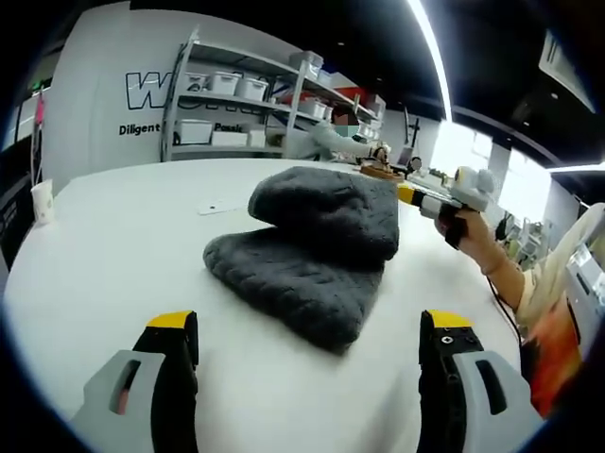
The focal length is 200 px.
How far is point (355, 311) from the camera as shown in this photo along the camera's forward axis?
0.149 meters

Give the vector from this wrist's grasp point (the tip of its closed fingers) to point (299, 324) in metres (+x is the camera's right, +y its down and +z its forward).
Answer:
(-0.004, 0.035, 0.035)

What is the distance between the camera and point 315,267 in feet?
0.652

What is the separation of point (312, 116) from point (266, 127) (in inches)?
28.16

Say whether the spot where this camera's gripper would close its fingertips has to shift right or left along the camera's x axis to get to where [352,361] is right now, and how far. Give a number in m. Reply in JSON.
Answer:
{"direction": "right", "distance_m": 0.041}

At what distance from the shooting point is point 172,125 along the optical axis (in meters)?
1.369

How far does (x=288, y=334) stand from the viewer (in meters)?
0.155

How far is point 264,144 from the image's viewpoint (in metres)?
2.546

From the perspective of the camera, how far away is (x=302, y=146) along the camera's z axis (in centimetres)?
168.2

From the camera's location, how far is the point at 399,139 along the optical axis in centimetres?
513.5

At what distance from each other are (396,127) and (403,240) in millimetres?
6183

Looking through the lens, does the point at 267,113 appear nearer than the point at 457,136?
Yes

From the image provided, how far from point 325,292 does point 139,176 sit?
67.8 cm

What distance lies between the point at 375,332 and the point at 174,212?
1.195ft

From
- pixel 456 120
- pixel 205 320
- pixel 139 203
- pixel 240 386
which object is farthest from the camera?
pixel 456 120

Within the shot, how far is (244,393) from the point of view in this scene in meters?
0.097

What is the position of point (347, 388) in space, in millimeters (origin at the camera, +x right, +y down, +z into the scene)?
(31, 124, 113)

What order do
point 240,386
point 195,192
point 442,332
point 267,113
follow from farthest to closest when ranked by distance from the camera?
point 267,113 > point 195,192 > point 240,386 > point 442,332

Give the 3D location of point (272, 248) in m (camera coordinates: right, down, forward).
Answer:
(-0.037, 0.025, 0.219)

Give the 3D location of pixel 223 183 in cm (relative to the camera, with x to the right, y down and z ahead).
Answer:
(-23.0, -11.8, 51.7)

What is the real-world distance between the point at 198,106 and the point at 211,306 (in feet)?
8.794

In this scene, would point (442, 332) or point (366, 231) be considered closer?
point (442, 332)

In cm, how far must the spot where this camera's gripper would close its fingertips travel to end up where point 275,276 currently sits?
5.8

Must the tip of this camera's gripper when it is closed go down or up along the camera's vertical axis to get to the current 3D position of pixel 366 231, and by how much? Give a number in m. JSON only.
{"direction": "up", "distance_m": 0.044}

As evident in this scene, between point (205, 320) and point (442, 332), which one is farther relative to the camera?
point (205, 320)

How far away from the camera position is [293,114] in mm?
2310

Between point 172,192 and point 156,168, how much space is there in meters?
0.338
